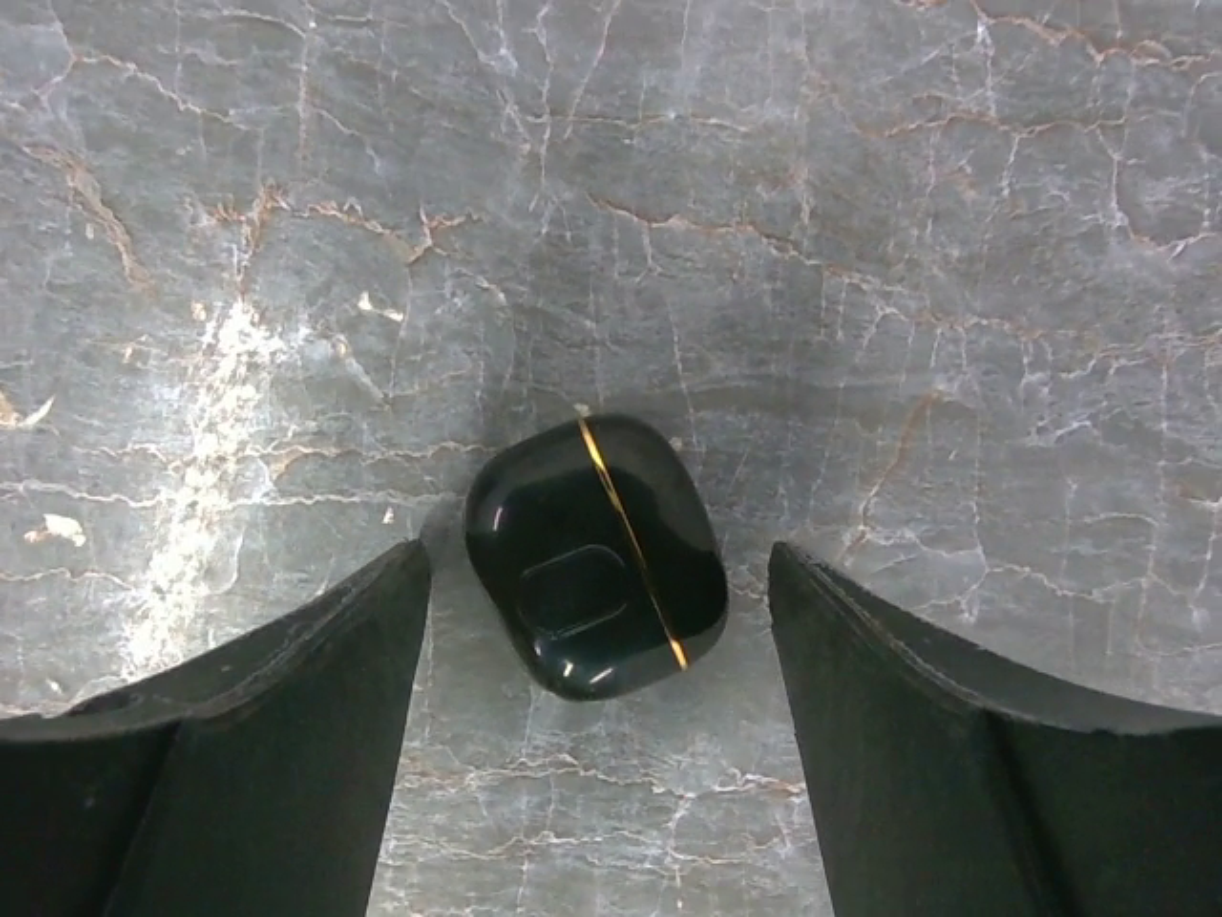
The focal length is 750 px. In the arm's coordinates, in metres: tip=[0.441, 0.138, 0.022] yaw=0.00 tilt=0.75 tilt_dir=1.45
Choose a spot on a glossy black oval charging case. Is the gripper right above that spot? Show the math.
Glossy black oval charging case: pixel (592, 545)
Spot straight below the gripper: (597, 564)
Gap right in the image ~ -0.003 m
Gap up in the image ~ 0.007 m
Image right, in the arm's axes = (cos(yaw), sin(yaw)) = (cos(0.00), sin(0.00)) = (1.000, 0.000)
Image up, in the arm's axes = (-sin(yaw), cos(yaw)) = (0.000, 1.000)
Move = gap right * image right + gap up * image up = -0.003 * (1.000, 0.000) + 0.007 * (0.000, 1.000) = (-0.003, 0.007) m
Target = tip + move = (0.441, 0.138) + (-0.003, 0.007) = (0.438, 0.145) m
Length of the move = sqrt((-0.003)**2 + 0.007**2) = 0.008 m
Lined up (within 0.02 m)? 0.008 < 0.02, so yes
